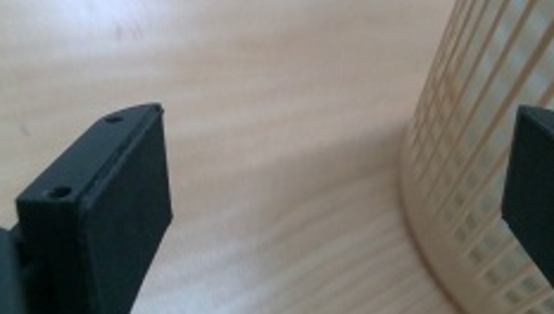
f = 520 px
Q1. Of the point at <364, 134> and the point at <238, 8>, which is a longer way from the camera?
A1. the point at <238, 8>

Q2. Report the depth value at the point at <388, 198>. Roughly is fine.
A2. about 10 inches

Q3. Depth to the point at <246, 20>, please. Roughly is fine.
A3. about 12 inches

Q4. How far does the point at <441, 170> lie from the point of view of this shot? Roughly is fine.
A4. about 8 inches

